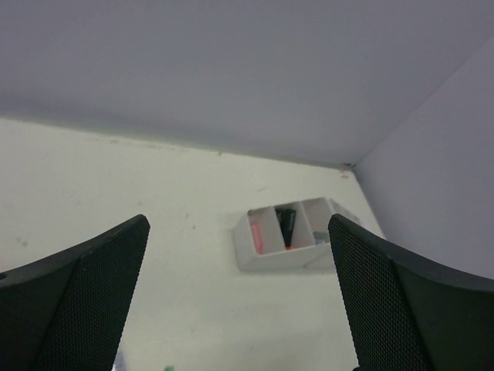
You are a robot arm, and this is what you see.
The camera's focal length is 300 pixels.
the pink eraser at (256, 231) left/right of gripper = Right
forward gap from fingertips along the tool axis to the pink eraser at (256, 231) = 24.1 cm
